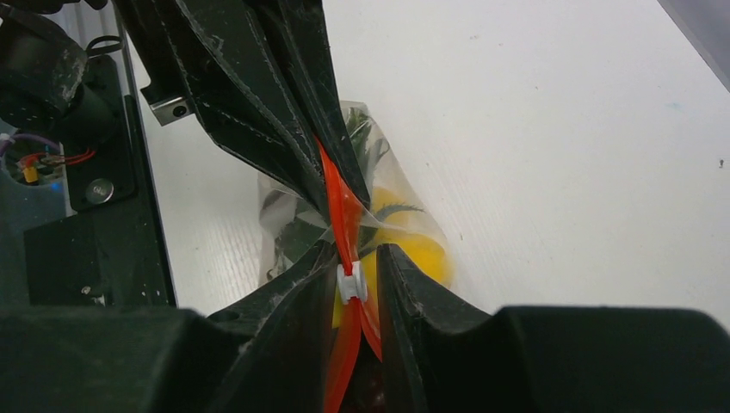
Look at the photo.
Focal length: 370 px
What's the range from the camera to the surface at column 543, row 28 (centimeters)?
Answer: 49.0
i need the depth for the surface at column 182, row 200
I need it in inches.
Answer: 16.3
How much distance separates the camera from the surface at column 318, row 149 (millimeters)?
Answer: 138
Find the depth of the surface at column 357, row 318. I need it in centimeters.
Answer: 13.7
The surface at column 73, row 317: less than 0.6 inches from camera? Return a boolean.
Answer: False
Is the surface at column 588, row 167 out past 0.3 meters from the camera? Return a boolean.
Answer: True
